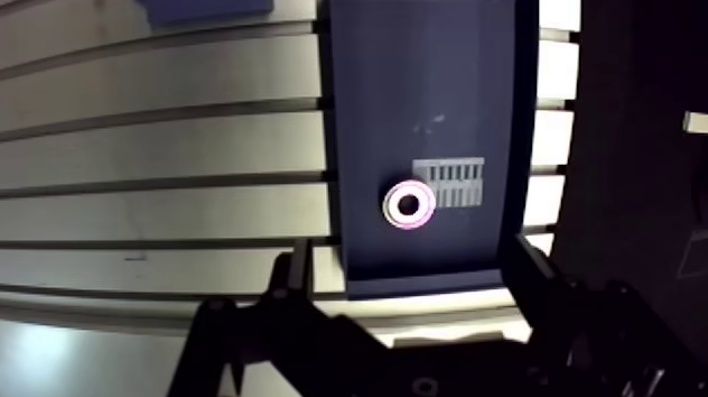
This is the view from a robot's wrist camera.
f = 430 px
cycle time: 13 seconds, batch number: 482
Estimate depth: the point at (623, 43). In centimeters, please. about 117.5 centimetres
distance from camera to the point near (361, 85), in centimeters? about 26.1 centimetres
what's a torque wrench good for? it lets you tighten a nut or bolt to a specific torque.
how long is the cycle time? the cycle time is 13 seconds.
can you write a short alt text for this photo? a robot gripper reaches toward a dark blue tray holding a small pale ring-shaped object.
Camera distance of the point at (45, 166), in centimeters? about 27.1 centimetres
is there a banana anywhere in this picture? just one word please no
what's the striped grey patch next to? it's right next to the small ring-shaped object.
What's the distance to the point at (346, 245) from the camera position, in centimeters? about 27.8 centimetres
